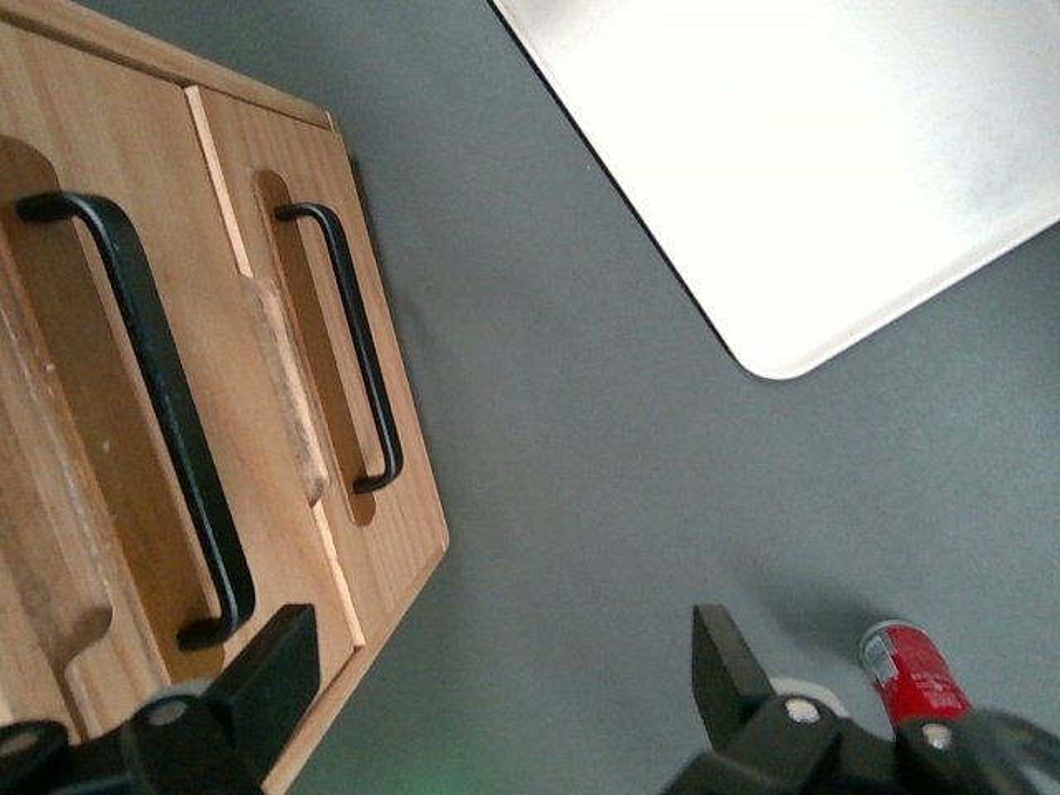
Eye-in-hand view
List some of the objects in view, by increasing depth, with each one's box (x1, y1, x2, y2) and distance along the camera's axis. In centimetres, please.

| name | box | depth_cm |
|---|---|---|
| wooden cabinet | [0, 2, 447, 788] | 32.4 |
| white rectangular board | [495, 0, 1060, 379] | 41.1 |
| red can | [860, 619, 971, 727] | 42.1 |

